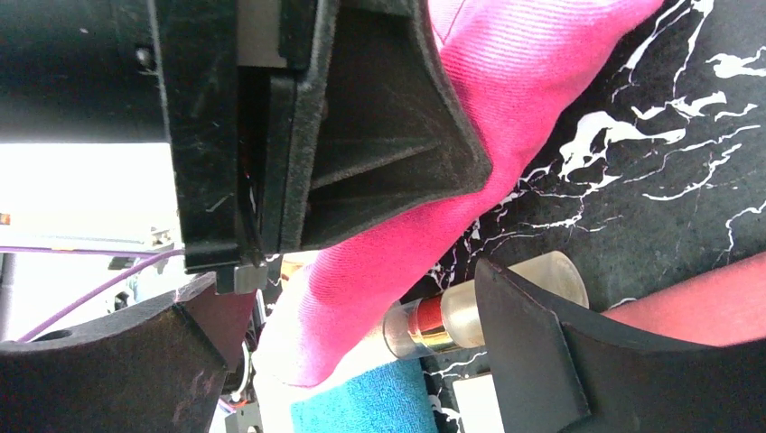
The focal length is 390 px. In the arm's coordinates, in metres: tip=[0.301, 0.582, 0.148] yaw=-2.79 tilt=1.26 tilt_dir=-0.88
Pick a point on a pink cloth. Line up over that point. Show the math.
Pink cloth: at (525, 49)
Where the gripper would land: (388, 269)
Offset right in the picture ≈ 0.075 m
Offset up in the picture ≈ 0.049 m
Picture right, in the arm's axes = (cos(yaw), sin(yaw)) = (cos(-2.79), sin(-2.79)) = (-0.939, -0.344)
Picture up, in the arm's axes = (-sin(yaw), cos(yaw)) = (0.344, -0.939)
Move = offset right × picture right + offset up × picture up = 0.075 × (-0.939, -0.344) + 0.049 × (0.344, -0.939) = (-0.054, -0.072) m
Target = tip + move = (0.301, 0.582) + (-0.054, -0.072) = (0.247, 0.510) m
Distance to move = √((-0.054)² + (-0.072)²) = 0.090 m
Lined up before the move (within 0.02 m)? 0.090 ≥ 0.02, so no
